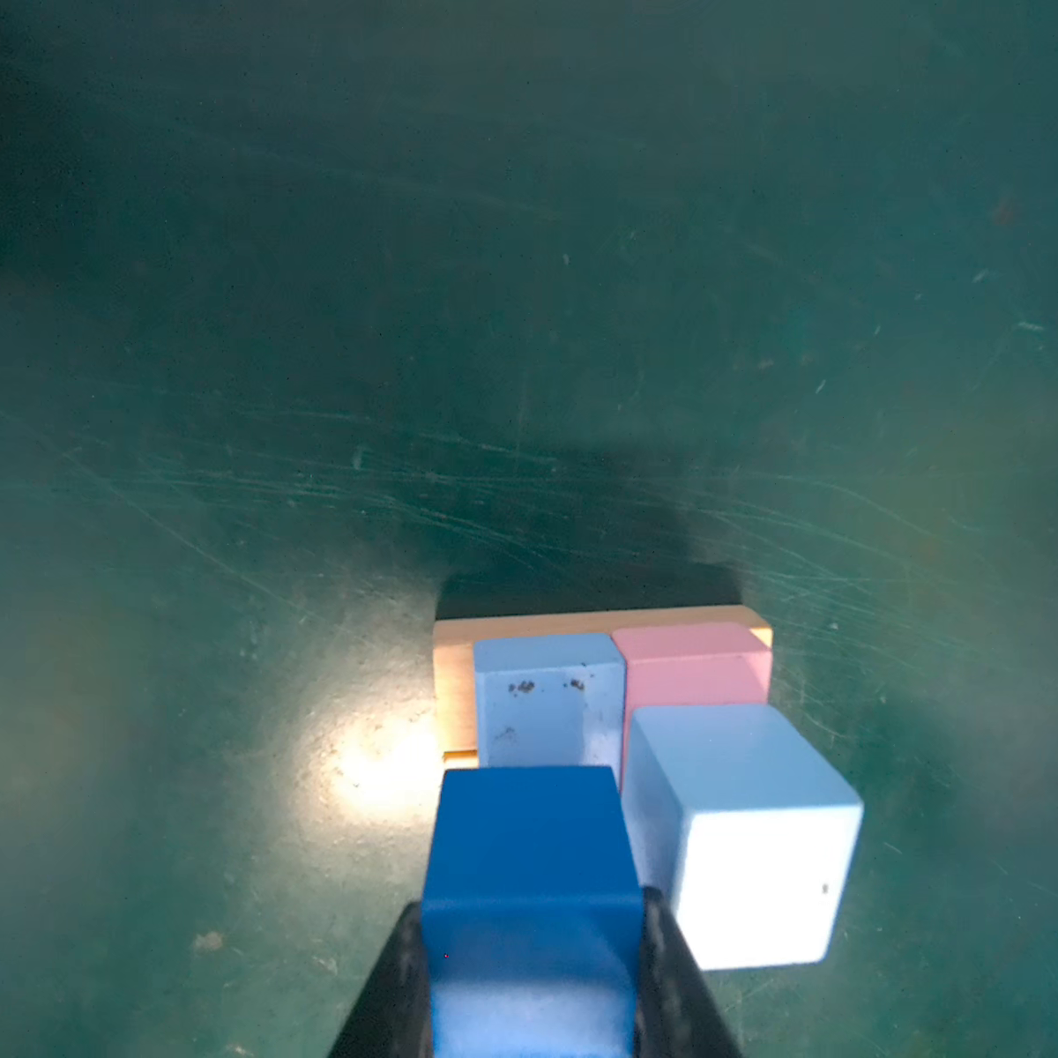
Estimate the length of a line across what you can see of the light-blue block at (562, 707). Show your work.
Physical size ≈ 2.9 cm
Opposite edges: (476, 707), (623, 707)
Apparent size = 623 - 476 = 147 px
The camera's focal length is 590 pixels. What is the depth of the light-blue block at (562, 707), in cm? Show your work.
Depth = focal length · physical size / apparent size = 590 · 2.9 / 147 = 11.6 cm
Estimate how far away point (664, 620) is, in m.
0.14
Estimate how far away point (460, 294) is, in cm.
11.7
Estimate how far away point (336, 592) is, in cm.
13.3
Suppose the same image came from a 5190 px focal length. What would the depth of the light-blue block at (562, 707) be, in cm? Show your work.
Depth = focal length · physical size / apparent size = 5190 · 2.9 / 147 = 102.4 cm
